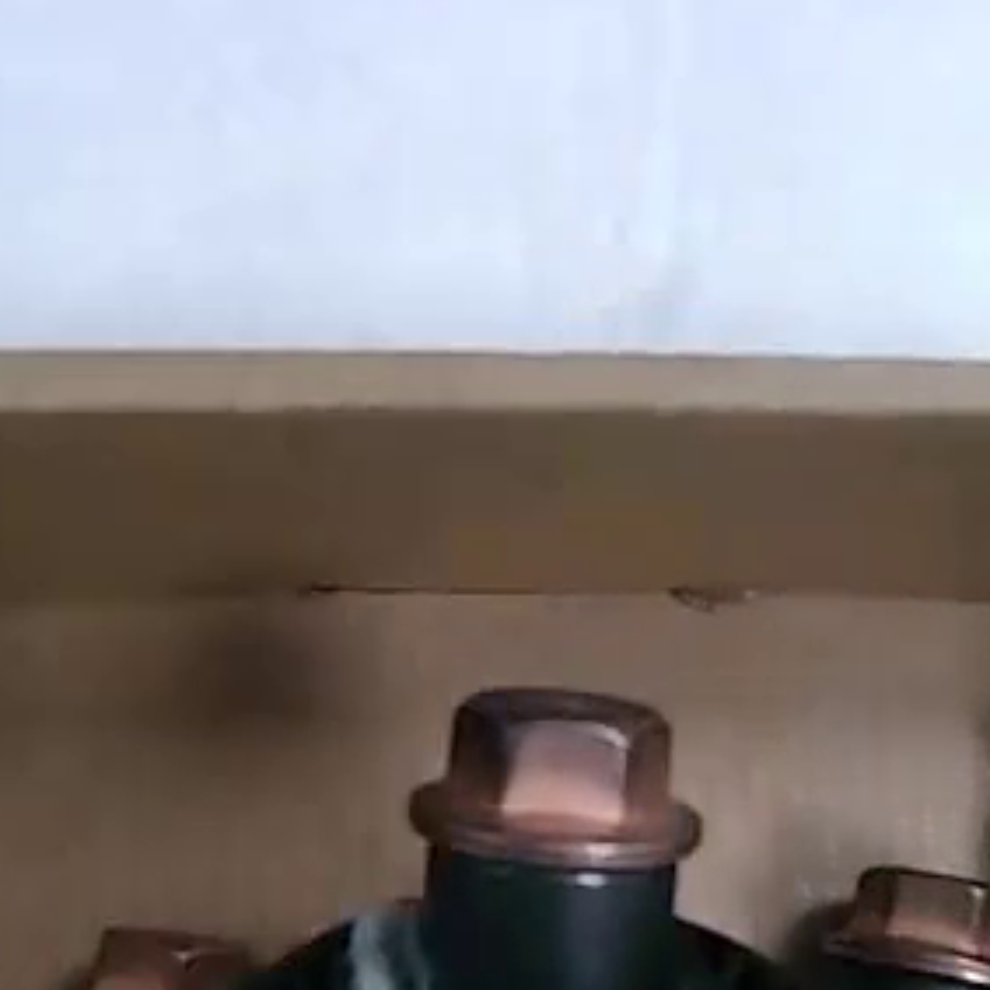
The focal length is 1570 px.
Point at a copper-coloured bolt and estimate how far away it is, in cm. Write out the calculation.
Location: (557, 778)
Edges: (549, 866), (568, 692)
Apparent size = √((568 − 549)² + (866 − 692)²) = 175 px
Real size ≈ 1.2 cm
Depth = focal length × real size / apparent size = 1570 × 1.2 / 175 = 10.8 cm
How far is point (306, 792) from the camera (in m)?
0.161
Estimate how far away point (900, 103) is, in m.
0.193
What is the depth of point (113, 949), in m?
0.141
